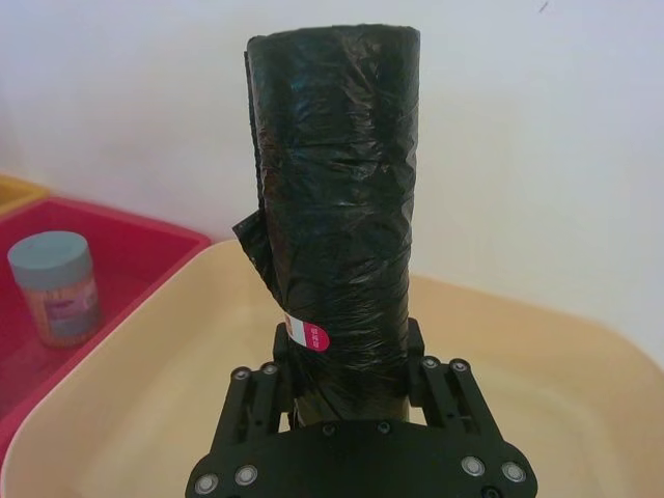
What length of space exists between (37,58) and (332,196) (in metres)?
0.360

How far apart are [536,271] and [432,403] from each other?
0.729ft

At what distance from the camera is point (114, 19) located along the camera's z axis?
30.2cm

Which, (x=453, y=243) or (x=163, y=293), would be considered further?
(x=453, y=243)

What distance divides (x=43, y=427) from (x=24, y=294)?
0.435 feet

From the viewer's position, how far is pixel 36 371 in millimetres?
299

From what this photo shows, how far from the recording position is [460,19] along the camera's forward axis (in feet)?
0.812

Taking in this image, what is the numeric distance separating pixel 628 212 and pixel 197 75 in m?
0.326

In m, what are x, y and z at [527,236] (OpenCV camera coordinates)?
(0.146, -0.010, 0.306)

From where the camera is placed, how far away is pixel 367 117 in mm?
104

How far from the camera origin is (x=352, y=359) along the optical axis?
14.0cm

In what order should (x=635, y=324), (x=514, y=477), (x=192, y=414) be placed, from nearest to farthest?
(x=514, y=477) < (x=192, y=414) < (x=635, y=324)

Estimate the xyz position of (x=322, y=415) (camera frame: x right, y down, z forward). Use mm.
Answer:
(-4, 62, 152)

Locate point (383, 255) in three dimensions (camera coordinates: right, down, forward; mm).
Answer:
(15, 2, 125)

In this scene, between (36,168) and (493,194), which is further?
(36,168)

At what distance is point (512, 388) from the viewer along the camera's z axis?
1.132 feet

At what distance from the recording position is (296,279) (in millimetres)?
131

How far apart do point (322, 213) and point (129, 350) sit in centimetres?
20.6

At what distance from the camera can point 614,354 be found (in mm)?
317

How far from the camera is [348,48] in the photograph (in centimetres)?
9.6

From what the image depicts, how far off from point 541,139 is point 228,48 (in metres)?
0.227

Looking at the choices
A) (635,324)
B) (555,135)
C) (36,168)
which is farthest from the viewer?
(36,168)
